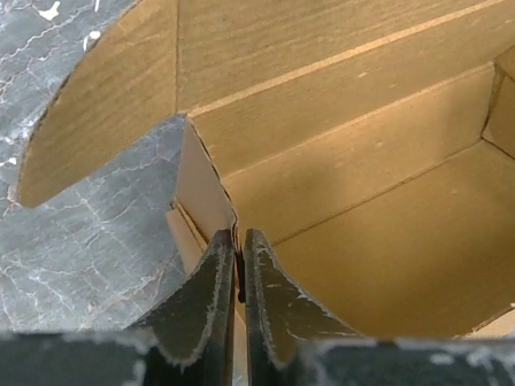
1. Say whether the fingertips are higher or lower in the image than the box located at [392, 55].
lower
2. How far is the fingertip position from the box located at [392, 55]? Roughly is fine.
8cm
